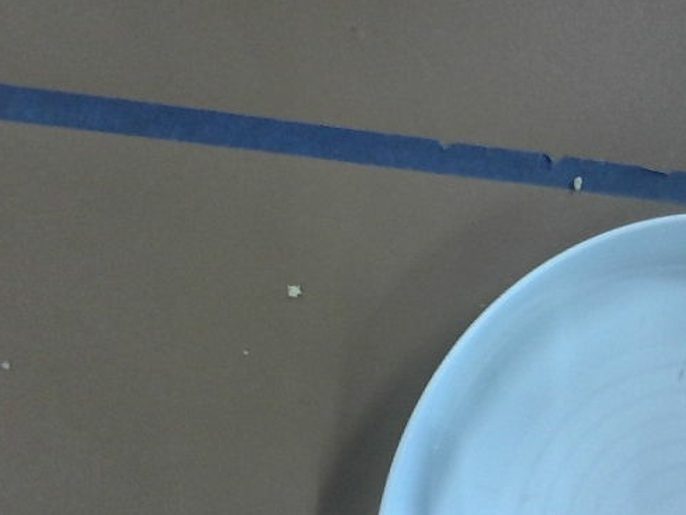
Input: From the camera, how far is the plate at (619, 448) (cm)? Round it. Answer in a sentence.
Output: In camera coordinates, the plate at (619, 448) has a depth of 18 cm.
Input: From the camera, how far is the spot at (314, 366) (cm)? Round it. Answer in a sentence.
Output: In camera coordinates, the spot at (314, 366) has a depth of 18 cm.
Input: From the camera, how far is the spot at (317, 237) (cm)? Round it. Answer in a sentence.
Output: In camera coordinates, the spot at (317, 237) has a depth of 18 cm.
